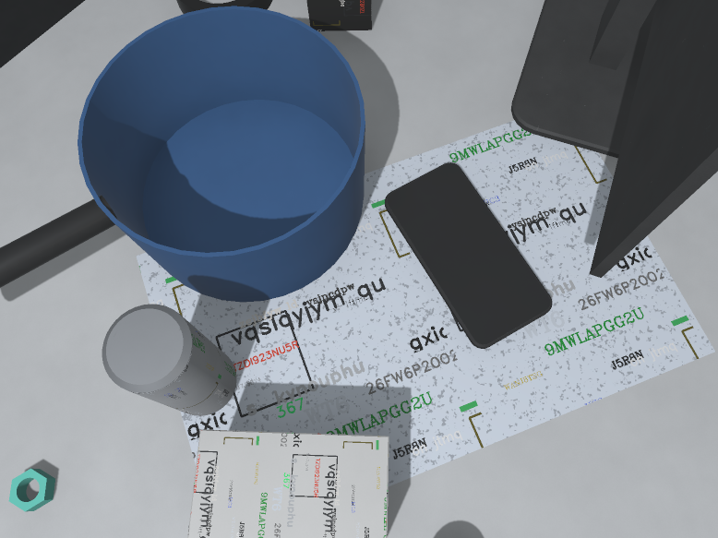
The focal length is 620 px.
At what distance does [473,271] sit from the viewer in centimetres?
50.5

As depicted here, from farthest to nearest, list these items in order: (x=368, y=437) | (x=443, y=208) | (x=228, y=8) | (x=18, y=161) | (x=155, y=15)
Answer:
(x=155, y=15) > (x=18, y=161) > (x=443, y=208) > (x=228, y=8) > (x=368, y=437)

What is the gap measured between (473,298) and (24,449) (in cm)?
36.6

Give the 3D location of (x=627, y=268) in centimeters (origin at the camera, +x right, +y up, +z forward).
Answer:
(22.0, 0.1, 51.2)

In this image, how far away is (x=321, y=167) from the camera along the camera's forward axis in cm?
54.4

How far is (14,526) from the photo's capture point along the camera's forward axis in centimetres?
45.9

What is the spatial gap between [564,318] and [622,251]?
140mm

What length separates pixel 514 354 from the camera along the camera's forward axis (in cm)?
49.1

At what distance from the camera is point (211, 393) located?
0.432 metres

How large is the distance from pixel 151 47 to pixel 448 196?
262 millimetres

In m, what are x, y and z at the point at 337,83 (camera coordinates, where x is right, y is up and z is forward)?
(-0.017, 0.144, 0.483)

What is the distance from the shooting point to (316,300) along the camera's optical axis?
509mm

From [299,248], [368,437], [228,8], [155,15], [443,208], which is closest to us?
[368,437]

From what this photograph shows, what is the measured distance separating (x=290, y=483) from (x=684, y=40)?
14.10 inches

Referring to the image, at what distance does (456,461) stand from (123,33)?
0.496m

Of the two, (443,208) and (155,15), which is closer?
(443,208)

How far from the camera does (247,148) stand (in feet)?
1.813

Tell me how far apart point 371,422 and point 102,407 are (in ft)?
0.685

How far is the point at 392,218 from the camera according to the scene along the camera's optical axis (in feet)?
1.728

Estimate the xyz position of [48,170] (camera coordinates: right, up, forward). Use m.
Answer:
(-0.276, 0.088, 0.555)

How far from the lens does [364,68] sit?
1.910ft
